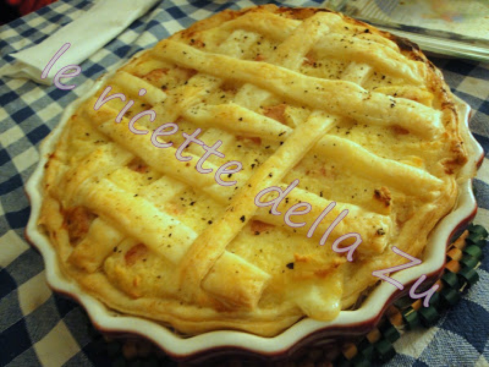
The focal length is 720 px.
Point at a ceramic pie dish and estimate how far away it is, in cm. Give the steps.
Pixel: (228, 218)
Opposite edges: (29, 239), (468, 129)
Apparent size = √((468 - 29)² + (239 - 129)²) = 453 px
Physical size ≈ 26.7 cm
Distance from the camera = focal length · physical size / apparent size = 720 · 26.7 / 453 = 42.4 cm
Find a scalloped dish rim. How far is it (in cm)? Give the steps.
Pixel: (244, 338)
Opposite edges: (49, 276), (442, 262)
Apparent size = √((442 - 49)² + (276 - 262)²) = 393 px
Physical size ≈ 21.3 cm
Distance from the camera = focal length · physical size / apparent size = 720 · 21.3 / 393 = 39.0 cm
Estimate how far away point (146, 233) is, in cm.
40.7
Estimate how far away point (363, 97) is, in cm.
44.7
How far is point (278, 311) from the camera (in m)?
0.38
